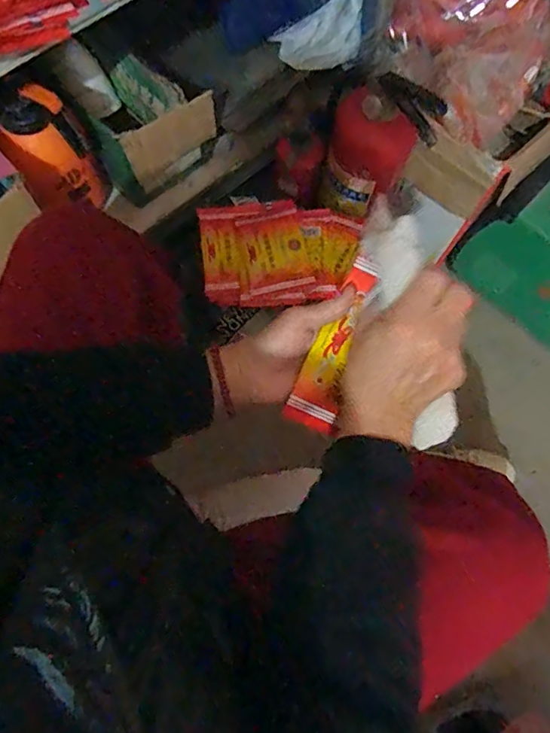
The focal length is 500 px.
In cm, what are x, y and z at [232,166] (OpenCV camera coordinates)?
(-7.7, -36.0, 90.6)

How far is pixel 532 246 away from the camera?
851 millimetres

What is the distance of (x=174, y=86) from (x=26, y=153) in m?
0.247

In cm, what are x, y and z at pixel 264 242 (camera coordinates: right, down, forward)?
(-1.6, -19.7, 79.9)

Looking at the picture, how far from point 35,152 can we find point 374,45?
1.844ft

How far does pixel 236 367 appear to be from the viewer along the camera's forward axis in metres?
0.403

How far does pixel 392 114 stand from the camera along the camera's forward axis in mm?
725

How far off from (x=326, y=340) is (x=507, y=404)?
0.738 m

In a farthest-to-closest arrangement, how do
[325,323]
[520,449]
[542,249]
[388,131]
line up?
[520,449], [542,249], [388,131], [325,323]

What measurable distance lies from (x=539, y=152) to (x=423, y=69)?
0.239 m

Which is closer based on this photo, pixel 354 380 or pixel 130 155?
pixel 354 380

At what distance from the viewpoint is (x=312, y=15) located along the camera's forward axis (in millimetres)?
847

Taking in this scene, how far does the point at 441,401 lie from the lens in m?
0.396

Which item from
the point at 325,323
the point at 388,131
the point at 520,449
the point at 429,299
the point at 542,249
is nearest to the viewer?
the point at 429,299

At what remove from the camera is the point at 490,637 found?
45.9 centimetres

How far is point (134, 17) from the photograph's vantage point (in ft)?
2.766

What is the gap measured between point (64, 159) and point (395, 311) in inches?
24.56

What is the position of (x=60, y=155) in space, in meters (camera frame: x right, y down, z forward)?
(-0.317, -0.312, 0.743)

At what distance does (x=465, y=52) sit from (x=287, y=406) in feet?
2.149

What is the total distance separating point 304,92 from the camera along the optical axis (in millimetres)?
902

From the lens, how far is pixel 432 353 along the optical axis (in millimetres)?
347

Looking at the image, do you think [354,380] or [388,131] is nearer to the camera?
[354,380]

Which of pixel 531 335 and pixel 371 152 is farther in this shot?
pixel 531 335
